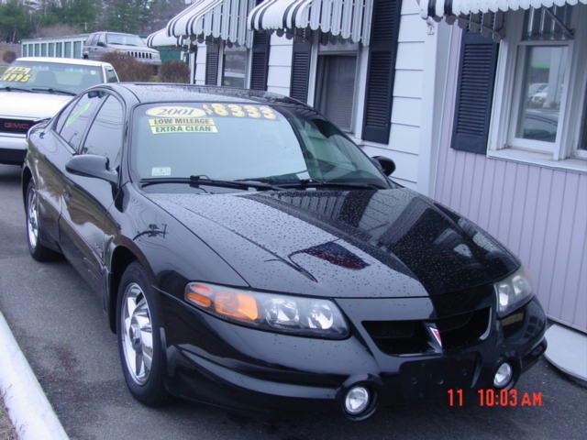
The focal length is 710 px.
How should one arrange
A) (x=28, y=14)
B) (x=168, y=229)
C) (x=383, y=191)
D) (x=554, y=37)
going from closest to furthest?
(x=168, y=229) → (x=383, y=191) → (x=554, y=37) → (x=28, y=14)

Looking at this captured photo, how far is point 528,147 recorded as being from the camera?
5730 mm

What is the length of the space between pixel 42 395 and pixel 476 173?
12.6 feet

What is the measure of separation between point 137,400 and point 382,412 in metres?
1.23

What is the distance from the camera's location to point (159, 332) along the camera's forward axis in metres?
3.22

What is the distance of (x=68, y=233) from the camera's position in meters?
4.80

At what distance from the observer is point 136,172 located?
399cm

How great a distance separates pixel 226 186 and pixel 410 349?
1536mm

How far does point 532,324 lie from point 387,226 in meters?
0.85

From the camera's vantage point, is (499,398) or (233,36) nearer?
(499,398)

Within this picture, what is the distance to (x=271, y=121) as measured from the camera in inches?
181

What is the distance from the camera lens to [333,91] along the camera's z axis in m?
9.01

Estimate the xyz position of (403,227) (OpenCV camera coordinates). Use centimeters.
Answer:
(56, 4, 368)

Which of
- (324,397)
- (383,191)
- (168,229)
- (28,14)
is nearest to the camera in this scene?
(324,397)

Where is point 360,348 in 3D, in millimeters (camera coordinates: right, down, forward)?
(272, 520, 2877)

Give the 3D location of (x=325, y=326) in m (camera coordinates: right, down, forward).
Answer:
(0.13, 0.43, 2.89)

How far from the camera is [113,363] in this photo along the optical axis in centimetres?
409

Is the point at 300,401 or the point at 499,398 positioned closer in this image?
the point at 300,401

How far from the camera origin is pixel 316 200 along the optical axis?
393 cm

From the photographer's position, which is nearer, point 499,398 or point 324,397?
point 324,397

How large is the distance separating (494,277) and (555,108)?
2.69 metres

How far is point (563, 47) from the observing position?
5.45 m

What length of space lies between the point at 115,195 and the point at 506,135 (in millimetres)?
3343
